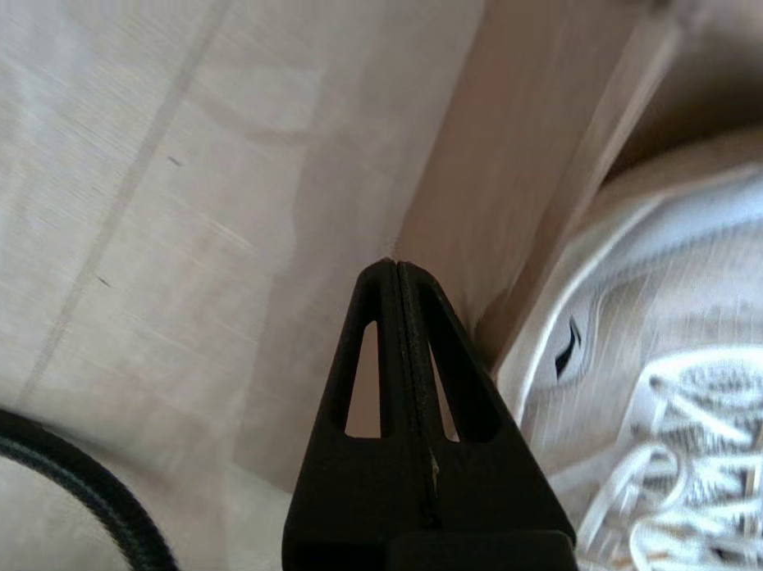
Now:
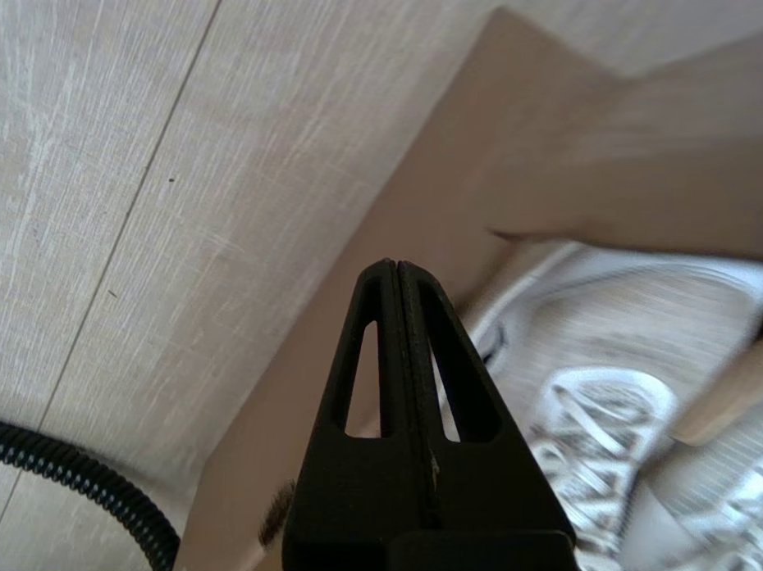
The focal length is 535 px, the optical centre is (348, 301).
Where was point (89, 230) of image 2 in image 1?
[80, 210]
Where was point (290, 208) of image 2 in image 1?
[302, 200]
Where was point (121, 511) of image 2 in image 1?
[98, 511]
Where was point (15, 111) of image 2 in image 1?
[4, 71]
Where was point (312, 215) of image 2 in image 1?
[326, 209]
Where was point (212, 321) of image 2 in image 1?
[208, 316]
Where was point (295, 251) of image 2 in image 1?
[304, 248]
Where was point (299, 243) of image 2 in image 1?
[308, 239]
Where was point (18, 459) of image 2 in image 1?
out of view
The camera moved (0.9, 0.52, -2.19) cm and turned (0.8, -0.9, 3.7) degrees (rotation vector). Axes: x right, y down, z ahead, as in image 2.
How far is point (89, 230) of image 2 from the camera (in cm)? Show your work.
Same point in image 1: (80, 210)
Lens distortion: small
Without the rotation = (80, 210) rotated by (-0.8, 0.9, -3.7) degrees = (86, 235)
Shift in y = 235 - 230 = 5 px, too small to triangulate
Estimated depth ~ 27.9 cm
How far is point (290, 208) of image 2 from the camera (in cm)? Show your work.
Same point in image 1: (302, 200)
Lens distortion: small
Without the rotation = (302, 200) rotated by (-0.8, 0.9, -3.7) degrees = (304, 211)
Shift in x = 304 - 290 = 14 px
Pixels from centre = 304 - 348 = -44 px
Depth = (focal length * move right - pixels from centre * move ahead) / shift = (535 * 0.9 - (-44) * (-2.19)) / 14 = (481.5 - 96.36) / 14 = 385.14 / 14 = 27.5 cm
